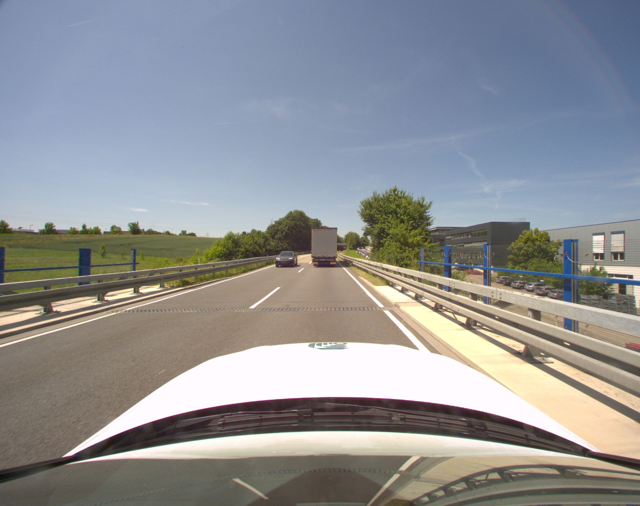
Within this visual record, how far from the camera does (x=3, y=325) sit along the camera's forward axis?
4847 millimetres

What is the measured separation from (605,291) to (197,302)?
185ft

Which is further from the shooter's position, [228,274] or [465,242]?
[465,242]

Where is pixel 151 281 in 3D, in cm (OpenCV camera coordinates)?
(-647, 109, 898)

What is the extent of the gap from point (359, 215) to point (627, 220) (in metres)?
50.3

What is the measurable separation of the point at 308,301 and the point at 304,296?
82cm

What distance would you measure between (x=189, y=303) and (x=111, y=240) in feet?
290

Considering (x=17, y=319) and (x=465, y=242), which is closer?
(x=17, y=319)

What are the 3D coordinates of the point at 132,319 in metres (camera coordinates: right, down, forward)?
(-4.53, 1.58, 5.64)

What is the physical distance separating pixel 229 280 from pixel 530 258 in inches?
2526

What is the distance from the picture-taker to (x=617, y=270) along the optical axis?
1726 inches

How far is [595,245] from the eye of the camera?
4732cm

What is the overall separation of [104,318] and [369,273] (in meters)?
11.6

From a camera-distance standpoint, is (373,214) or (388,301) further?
(373,214)

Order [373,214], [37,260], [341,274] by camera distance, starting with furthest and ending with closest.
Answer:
[37,260] → [373,214] → [341,274]

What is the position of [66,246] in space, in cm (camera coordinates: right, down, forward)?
(-6227, -111, 5780)

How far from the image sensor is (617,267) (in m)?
43.8

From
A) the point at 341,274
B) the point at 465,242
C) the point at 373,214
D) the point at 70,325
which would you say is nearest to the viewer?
the point at 70,325

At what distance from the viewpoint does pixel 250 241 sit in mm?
53587

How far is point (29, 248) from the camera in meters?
54.7

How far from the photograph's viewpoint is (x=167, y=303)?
7.39 m

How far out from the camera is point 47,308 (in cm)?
611

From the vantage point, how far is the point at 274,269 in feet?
66.9
